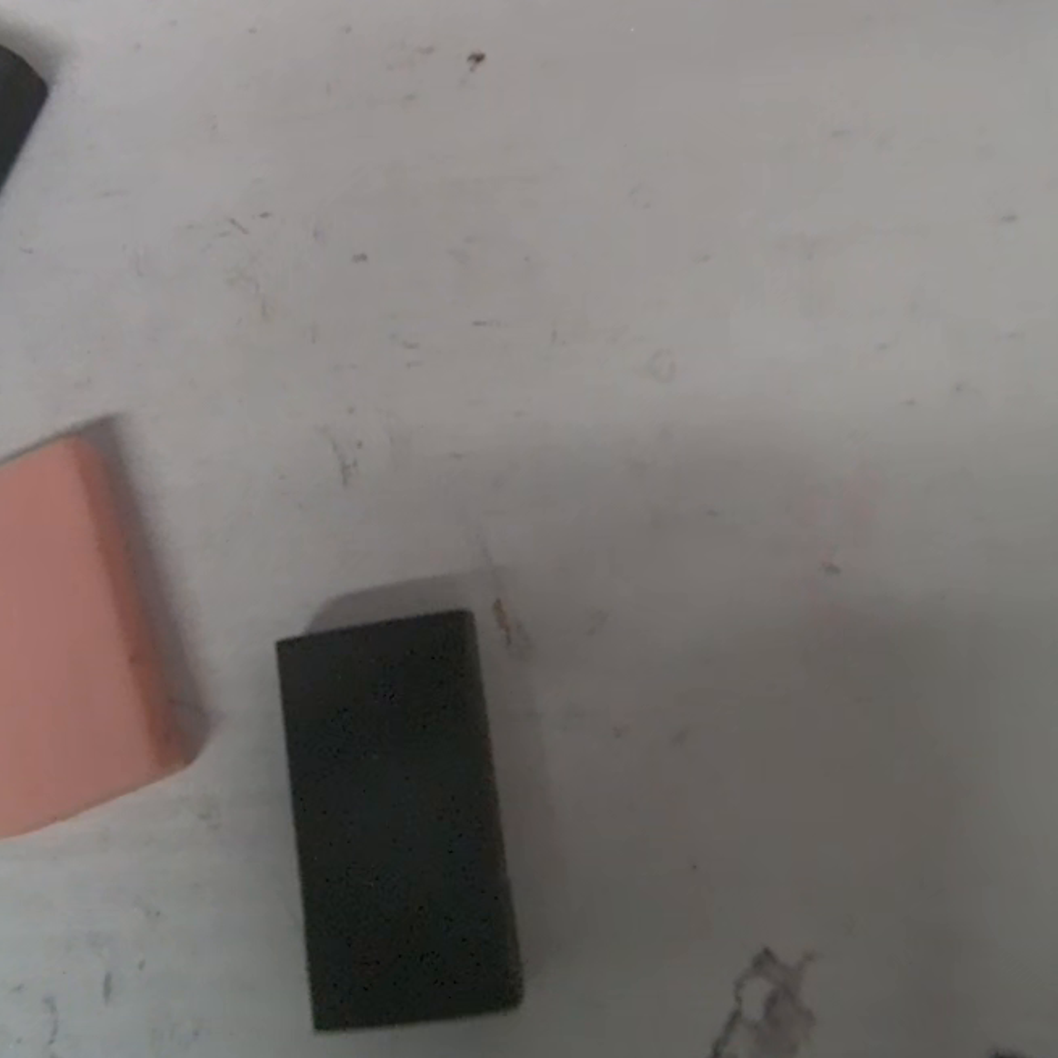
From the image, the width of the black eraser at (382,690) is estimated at 1.0in.
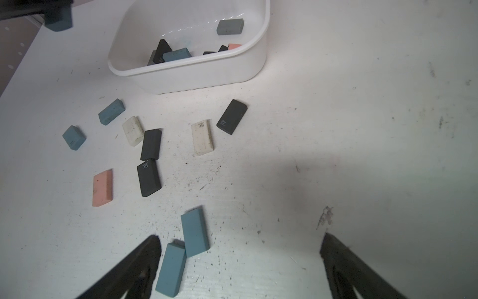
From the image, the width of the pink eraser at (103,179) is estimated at 1.1in.
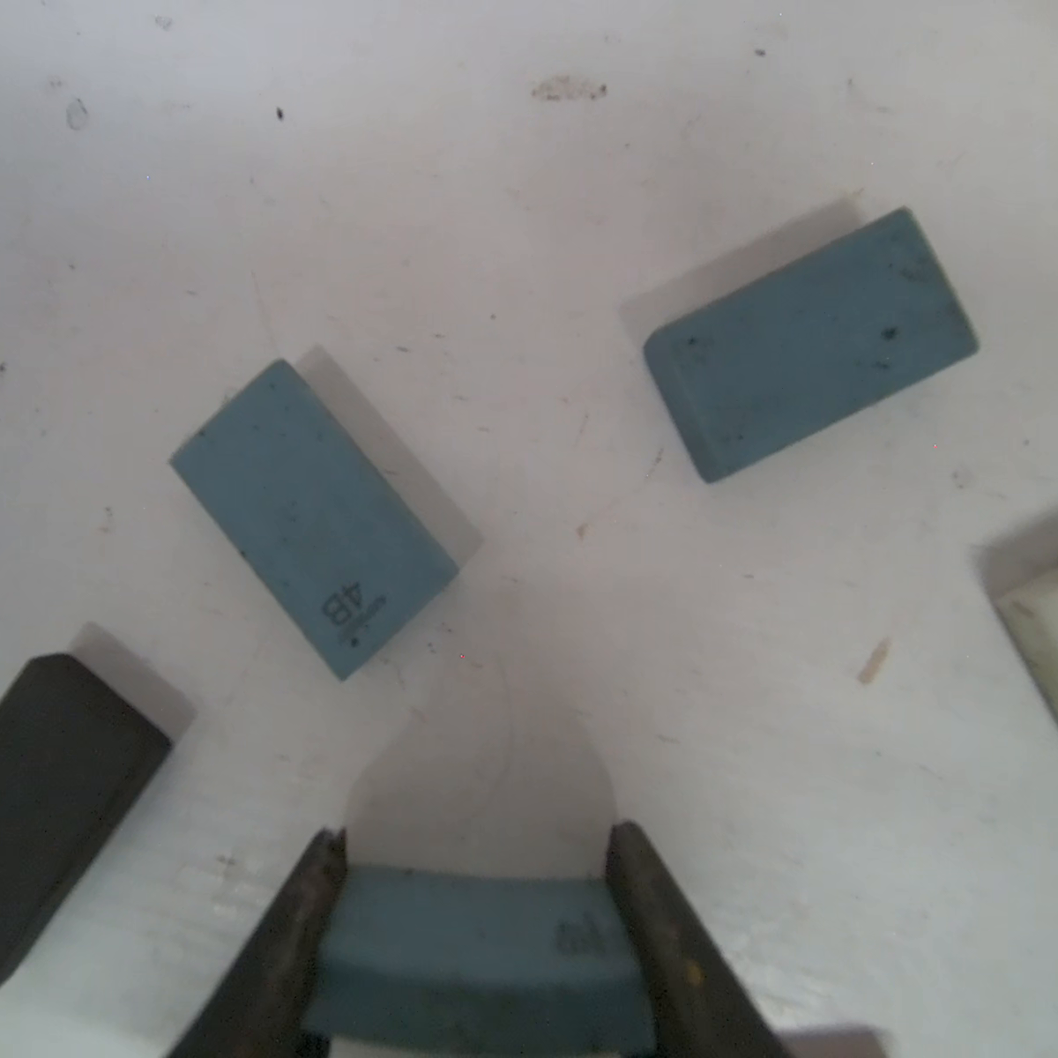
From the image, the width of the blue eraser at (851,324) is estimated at 0.9in.
